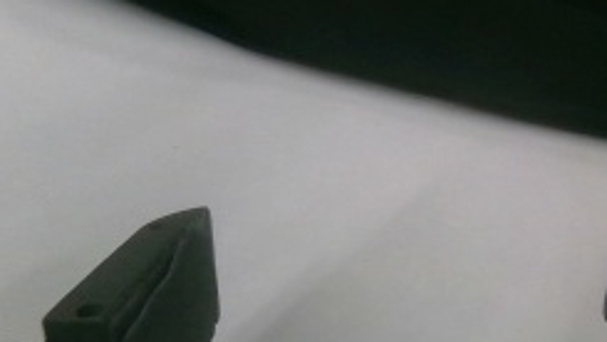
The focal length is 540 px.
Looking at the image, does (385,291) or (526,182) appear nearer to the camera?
(385,291)

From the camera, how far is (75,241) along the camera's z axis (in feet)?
0.462

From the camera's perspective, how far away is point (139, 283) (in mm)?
74

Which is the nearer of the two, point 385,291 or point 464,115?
point 385,291

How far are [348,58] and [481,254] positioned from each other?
0.262ft

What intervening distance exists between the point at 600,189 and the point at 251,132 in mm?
113

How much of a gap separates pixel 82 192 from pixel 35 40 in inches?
2.35

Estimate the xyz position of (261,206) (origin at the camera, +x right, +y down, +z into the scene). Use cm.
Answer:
(-1.1, 1.0, 15.1)

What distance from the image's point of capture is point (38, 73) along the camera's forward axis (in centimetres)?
17.1

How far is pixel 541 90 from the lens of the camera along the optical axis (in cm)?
18.3

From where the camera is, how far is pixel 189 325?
8.5 centimetres

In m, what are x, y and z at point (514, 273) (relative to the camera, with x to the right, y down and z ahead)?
(0.060, 0.029, 0.146)

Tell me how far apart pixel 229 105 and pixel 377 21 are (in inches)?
2.40

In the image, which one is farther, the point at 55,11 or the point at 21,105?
the point at 55,11

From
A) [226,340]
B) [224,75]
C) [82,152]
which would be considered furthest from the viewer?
[224,75]

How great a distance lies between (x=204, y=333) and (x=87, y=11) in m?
0.137

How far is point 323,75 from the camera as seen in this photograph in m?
0.182

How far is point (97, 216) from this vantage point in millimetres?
145

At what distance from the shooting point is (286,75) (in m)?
0.180

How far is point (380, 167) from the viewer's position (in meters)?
0.163

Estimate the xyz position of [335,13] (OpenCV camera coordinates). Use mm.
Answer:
(12, -54, 189)

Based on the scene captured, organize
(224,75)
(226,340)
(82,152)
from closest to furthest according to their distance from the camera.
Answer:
(226,340) → (82,152) → (224,75)

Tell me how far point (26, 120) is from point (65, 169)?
0.069ft
